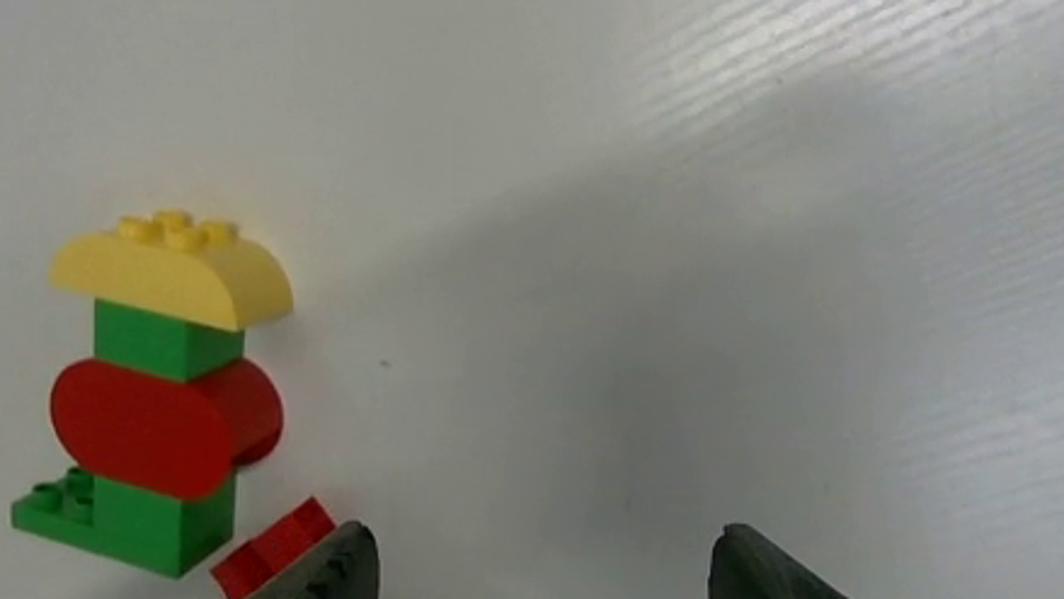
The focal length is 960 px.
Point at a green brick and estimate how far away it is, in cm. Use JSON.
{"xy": [146, 340], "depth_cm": 27.7}
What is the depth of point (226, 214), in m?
0.292
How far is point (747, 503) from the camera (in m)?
0.277
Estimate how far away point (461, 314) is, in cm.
28.2
